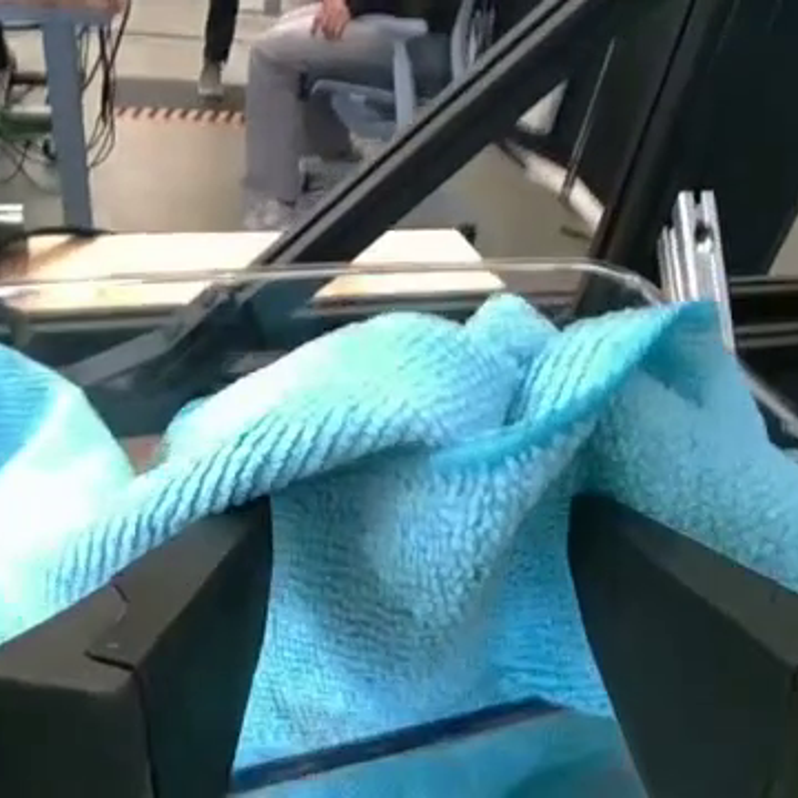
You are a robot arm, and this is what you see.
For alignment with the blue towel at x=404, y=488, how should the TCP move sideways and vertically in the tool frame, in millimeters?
left: 5 millimeters, up: 13 millimeters

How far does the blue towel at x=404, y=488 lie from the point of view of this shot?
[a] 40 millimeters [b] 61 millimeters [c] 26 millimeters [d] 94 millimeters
d

